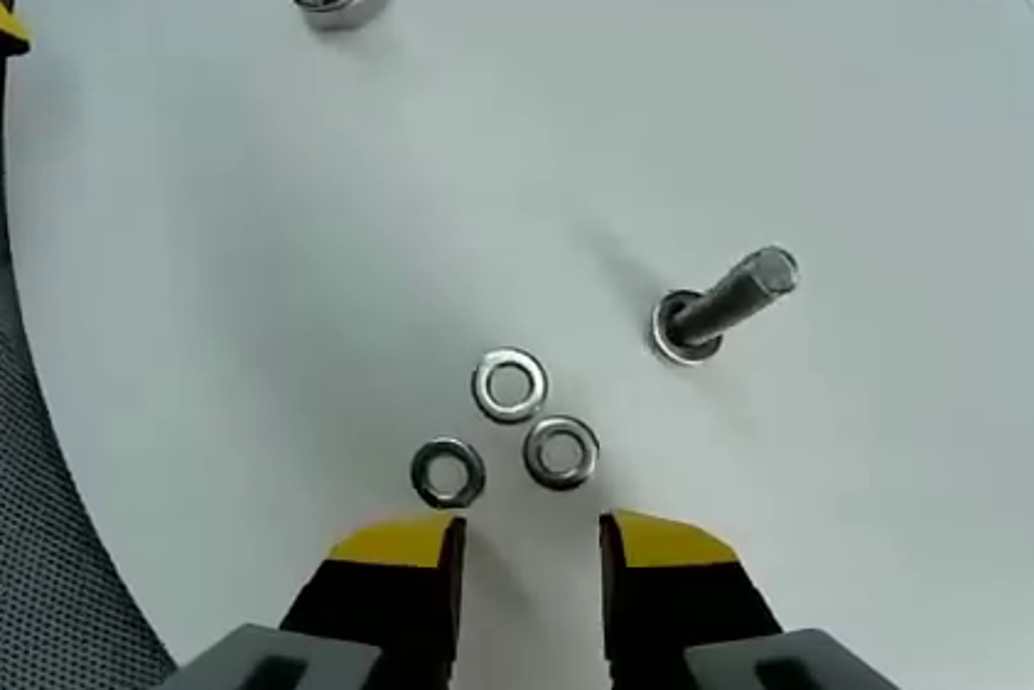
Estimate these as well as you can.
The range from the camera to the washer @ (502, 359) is 13.7 centimetres.
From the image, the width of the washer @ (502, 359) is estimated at 1.9 centimetres.
